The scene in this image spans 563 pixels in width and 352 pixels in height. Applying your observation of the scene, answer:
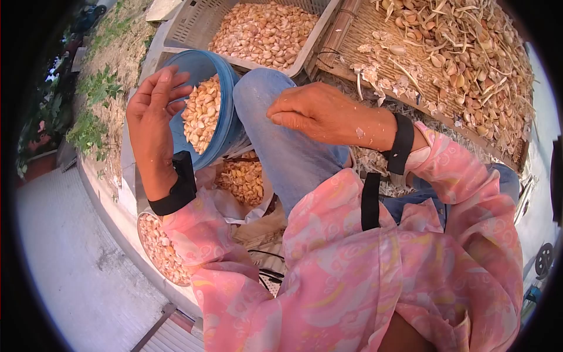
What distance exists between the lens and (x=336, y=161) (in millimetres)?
348

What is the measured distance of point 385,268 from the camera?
0.162 m

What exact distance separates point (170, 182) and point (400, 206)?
381mm

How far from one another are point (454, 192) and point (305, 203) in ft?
0.844

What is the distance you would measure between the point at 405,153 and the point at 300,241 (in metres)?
0.227

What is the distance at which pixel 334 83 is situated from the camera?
58.6cm

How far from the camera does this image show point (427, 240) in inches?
7.19

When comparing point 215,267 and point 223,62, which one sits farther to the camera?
point 223,62

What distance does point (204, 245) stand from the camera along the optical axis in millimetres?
225

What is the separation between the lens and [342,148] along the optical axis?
479 mm

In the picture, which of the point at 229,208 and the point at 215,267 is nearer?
the point at 215,267

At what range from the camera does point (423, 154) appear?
0.160 meters

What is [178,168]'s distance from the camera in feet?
0.709

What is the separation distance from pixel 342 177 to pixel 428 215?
0.179 meters

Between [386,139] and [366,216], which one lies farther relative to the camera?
[366,216]

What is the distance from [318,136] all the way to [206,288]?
0.861 feet

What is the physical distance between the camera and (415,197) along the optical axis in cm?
31.6

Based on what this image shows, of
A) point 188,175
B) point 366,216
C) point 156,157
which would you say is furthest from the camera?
point 366,216

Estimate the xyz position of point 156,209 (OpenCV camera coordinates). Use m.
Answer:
(-0.167, 0.035, 0.173)

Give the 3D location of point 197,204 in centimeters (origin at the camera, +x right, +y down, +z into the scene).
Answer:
(-13.0, 3.2, 22.0)

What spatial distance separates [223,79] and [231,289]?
0.363m

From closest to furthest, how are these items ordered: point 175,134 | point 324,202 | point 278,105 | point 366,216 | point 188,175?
point 278,105 → point 188,175 → point 366,216 → point 324,202 → point 175,134

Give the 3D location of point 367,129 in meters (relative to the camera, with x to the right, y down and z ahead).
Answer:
(0.077, -0.052, 0.170)
